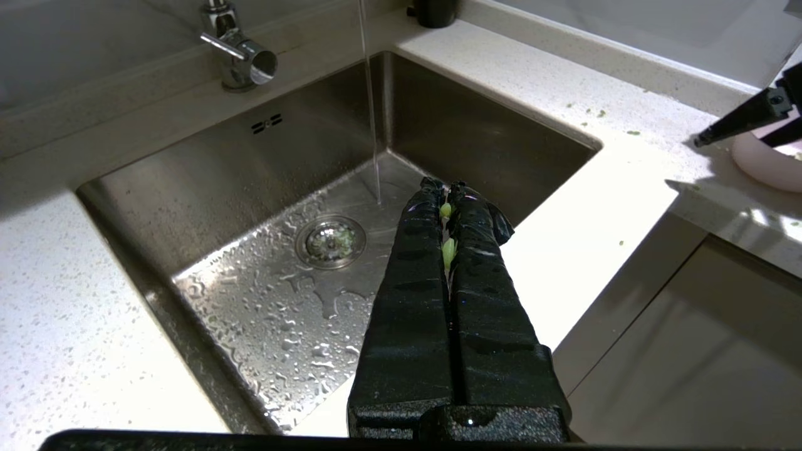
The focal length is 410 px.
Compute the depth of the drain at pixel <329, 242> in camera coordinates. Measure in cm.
Roughly 66.6 cm from the viewpoint.
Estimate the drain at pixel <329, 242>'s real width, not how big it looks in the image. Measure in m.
0.113 m, roughly.
